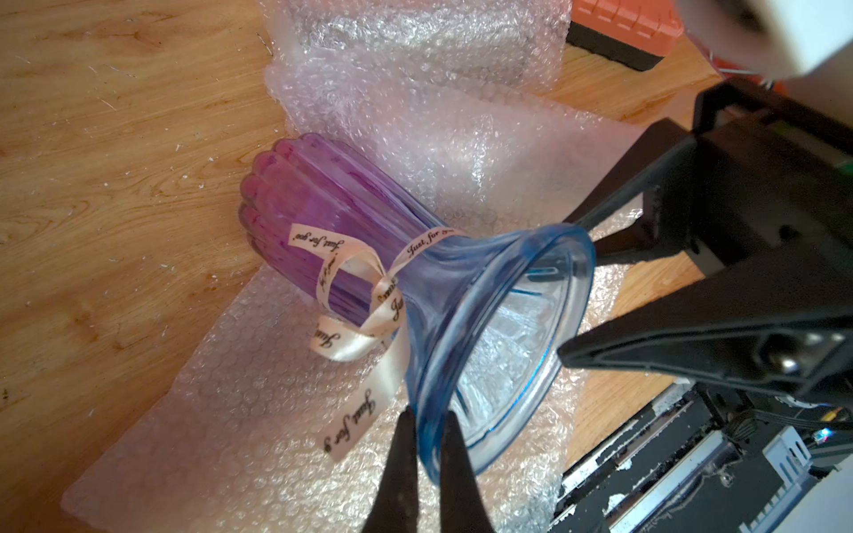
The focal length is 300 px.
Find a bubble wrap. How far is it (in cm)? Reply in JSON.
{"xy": [499, 41], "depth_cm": 26.0}
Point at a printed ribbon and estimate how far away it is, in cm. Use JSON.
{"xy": [344, 258], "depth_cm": 13.9}
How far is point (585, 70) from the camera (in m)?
0.388
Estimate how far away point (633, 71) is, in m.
0.401
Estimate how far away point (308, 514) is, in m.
0.220
